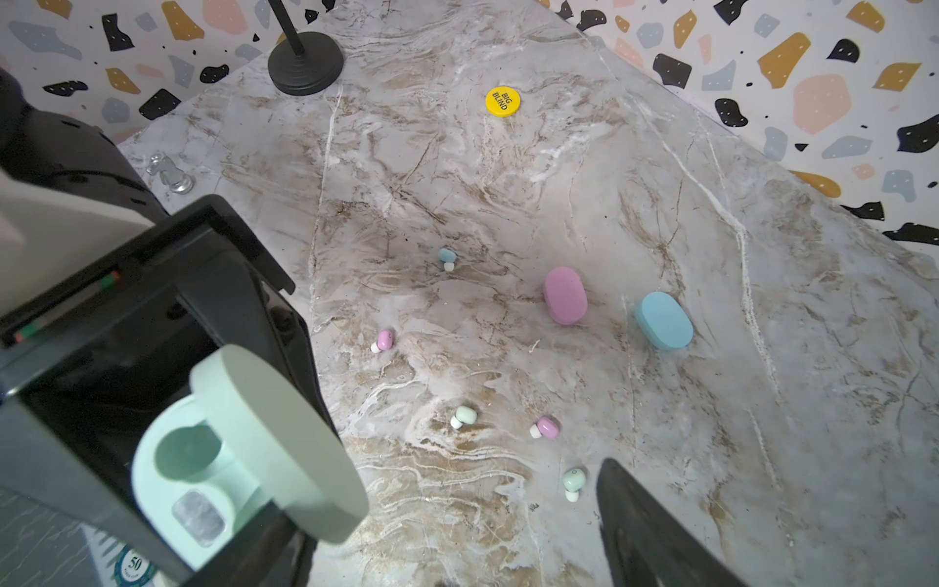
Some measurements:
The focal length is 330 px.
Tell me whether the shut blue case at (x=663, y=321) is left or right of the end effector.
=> right
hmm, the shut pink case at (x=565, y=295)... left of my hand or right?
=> right
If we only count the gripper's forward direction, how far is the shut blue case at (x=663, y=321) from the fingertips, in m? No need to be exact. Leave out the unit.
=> 0.23
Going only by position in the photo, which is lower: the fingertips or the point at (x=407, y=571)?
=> The point at (x=407, y=571)
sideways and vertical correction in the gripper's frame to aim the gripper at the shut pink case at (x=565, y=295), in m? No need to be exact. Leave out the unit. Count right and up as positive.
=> [0.12, -0.08]
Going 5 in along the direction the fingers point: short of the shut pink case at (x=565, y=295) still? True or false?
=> True
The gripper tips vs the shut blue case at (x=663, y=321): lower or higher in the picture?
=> Lower
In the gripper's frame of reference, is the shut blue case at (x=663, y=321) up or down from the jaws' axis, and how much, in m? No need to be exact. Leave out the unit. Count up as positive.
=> -0.09
